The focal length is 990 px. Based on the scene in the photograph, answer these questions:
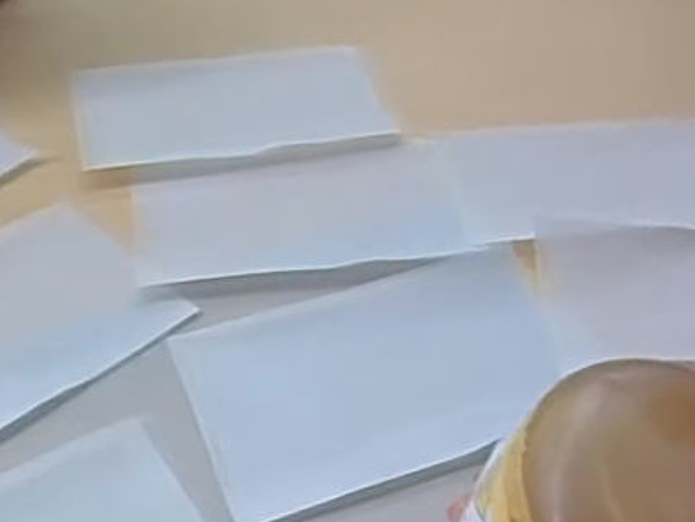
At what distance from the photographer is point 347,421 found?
432mm

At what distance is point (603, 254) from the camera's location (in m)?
0.503

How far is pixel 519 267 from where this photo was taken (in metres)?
0.501

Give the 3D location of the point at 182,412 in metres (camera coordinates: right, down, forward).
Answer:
(-0.070, 0.065, 0.429)

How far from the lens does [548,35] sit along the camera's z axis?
26.93 inches

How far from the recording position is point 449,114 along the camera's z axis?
2.143ft

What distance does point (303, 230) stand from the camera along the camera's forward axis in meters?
0.522

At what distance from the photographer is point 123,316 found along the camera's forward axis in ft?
1.545

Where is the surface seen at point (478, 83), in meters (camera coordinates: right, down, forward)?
(0.090, -0.121, 0.670)

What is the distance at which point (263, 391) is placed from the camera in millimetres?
440

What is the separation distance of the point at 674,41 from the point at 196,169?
333 mm

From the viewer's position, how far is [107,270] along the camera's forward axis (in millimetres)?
489

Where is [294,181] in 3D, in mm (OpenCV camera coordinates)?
(-28, -44, 545)

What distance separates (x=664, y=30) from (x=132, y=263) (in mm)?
393

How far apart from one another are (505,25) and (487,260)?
25.7 centimetres
